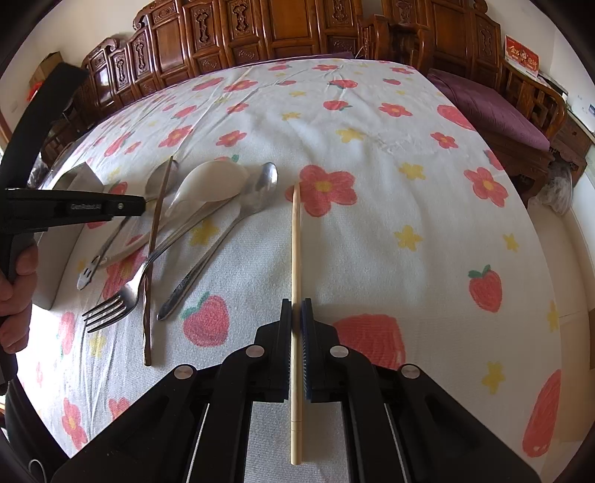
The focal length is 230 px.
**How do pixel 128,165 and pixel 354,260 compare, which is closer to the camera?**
Pixel 354,260

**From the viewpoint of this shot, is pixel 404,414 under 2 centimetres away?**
No

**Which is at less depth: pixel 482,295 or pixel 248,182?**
Pixel 482,295

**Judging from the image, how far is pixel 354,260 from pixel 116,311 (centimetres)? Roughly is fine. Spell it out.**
Eighteen centimetres

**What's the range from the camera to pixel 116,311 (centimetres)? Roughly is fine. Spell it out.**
Thirteen centimetres

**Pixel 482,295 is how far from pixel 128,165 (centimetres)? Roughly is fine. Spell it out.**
Forty-three centimetres

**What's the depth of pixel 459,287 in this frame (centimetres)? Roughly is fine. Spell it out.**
Twelve centimetres

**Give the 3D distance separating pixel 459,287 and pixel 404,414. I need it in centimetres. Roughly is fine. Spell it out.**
Ten centimetres

